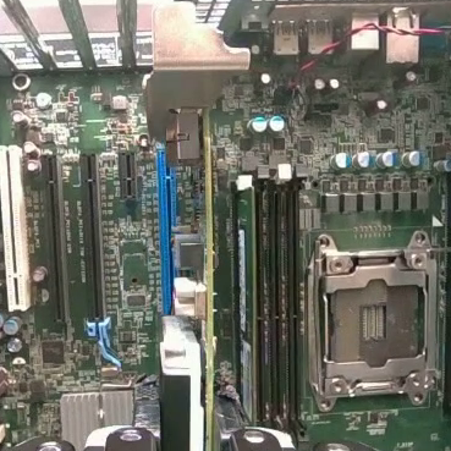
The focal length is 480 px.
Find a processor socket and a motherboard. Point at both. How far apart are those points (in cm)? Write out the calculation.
Processor socket: at (369, 300), depth ≈ 27.2 cm
Motherboard: at (366, 172), depth ≈ 26.7 cm
Difference across the image ≈ 7.1 cm
Depth difference = 27.2 - 26.7 = 0.5 cm
Straight-line distance = sqrt(difference across the image^2 + depth difference^2) = sqrt(7.1^2 + 0.5^2) = 7.1 cm
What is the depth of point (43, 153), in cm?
25.8
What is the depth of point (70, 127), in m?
0.258
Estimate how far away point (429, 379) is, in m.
0.277
